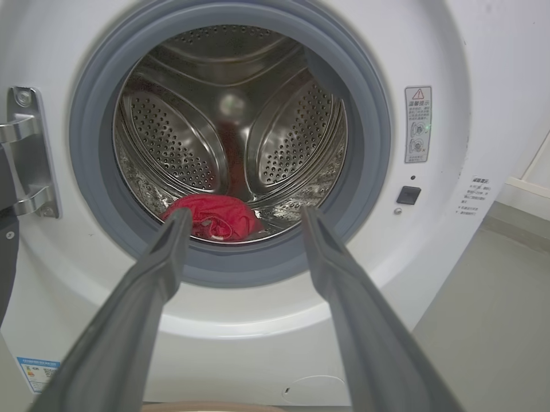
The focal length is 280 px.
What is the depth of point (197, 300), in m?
0.398
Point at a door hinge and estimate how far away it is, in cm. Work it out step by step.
Pixel: (19, 135)
Endpoints: (11, 87), (34, 212)
Size in the image = √((34 − 11)² + (212 − 87)²) = 127 px
Physical size ≈ 12.3 cm
Depth = focal length × physical size / size in the image = 280 × 12.3 / 127 = 27.1 cm
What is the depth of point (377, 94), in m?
0.272
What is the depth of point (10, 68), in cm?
24.6
